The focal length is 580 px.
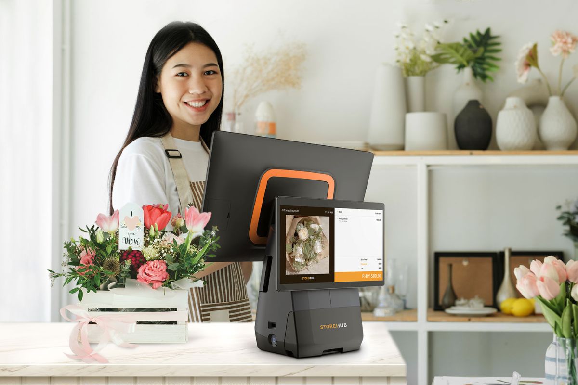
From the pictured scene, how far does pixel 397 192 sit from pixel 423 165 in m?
0.34

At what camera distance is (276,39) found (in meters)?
3.24

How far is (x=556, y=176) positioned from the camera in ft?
10.3

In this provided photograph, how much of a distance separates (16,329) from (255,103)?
7.00ft

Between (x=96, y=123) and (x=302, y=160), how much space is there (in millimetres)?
2355

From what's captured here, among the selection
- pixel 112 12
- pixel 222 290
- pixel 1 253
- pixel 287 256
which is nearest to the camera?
pixel 287 256

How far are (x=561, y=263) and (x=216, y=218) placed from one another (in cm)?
81

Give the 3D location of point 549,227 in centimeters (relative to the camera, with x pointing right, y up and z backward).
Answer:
(139, -19, -311)

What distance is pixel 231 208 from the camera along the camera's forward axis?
1173 millimetres

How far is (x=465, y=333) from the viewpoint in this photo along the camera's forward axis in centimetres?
316

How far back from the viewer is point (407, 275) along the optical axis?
3.14 m

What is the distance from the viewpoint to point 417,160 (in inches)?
114

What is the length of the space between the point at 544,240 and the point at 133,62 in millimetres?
2448

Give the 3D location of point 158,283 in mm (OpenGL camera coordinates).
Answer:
(-249, -174, -1118)

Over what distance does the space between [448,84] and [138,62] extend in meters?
1.73

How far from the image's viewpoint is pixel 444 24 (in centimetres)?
315

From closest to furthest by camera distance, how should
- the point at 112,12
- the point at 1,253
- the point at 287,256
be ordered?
the point at 287,256, the point at 1,253, the point at 112,12

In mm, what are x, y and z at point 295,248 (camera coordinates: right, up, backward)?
(13, -105, -1093)

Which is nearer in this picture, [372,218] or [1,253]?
[372,218]

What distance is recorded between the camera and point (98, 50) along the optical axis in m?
3.30

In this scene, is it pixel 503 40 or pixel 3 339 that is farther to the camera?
pixel 503 40

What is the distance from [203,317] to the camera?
1682 millimetres
